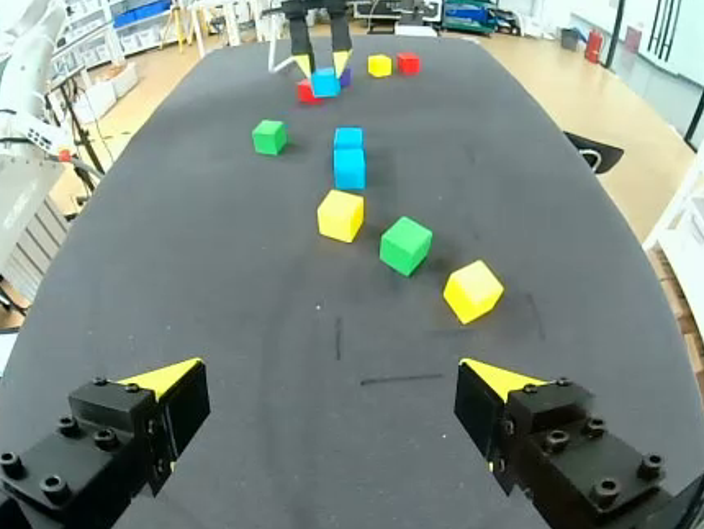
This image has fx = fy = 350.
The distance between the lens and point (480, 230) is 31.3 cm.
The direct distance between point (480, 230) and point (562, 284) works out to 9.5 cm.
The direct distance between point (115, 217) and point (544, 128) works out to 59.9 cm.
